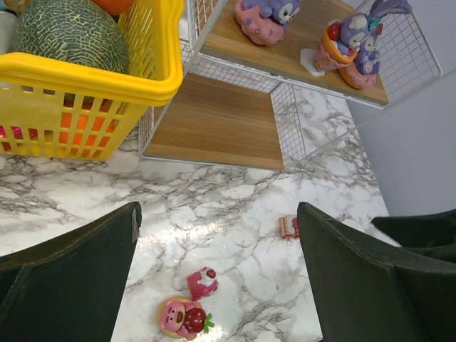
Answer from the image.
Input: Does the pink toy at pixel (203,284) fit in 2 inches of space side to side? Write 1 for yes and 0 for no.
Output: 1
